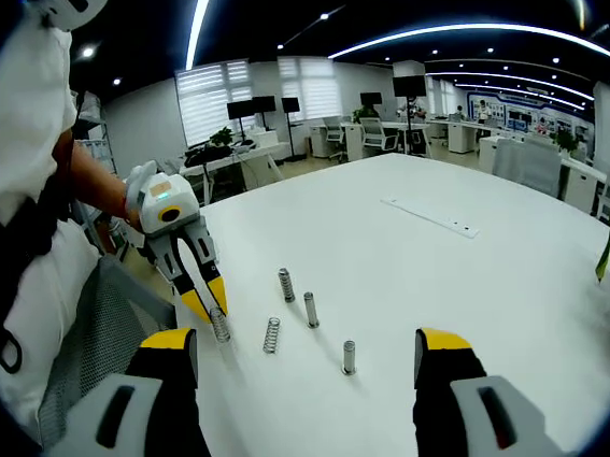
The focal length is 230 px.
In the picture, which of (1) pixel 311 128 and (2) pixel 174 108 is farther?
(1) pixel 311 128

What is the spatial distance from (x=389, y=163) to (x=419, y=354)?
1049mm

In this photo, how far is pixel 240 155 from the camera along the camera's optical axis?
2.149 meters

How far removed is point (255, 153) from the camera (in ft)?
7.214

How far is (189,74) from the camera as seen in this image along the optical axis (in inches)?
132.87

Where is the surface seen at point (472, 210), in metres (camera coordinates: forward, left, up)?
(0.501, -0.464, 0.049)

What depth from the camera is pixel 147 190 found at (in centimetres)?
20.5

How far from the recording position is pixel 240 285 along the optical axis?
1.277 feet

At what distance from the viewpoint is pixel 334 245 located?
1.522 feet

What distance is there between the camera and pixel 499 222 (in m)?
0.425

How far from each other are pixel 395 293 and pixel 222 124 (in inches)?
188.05

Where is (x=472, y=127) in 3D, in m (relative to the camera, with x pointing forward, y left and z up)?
(3.612, -3.705, 2.227)

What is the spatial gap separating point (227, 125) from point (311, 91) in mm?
2137

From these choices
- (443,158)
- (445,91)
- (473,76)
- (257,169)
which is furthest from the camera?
(445,91)

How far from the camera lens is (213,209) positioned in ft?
2.541

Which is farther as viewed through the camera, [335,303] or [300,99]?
[300,99]

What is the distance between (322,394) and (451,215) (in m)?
0.509

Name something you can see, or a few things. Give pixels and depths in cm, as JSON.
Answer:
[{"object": "bare pins", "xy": [310, 309], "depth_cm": 27.4}]
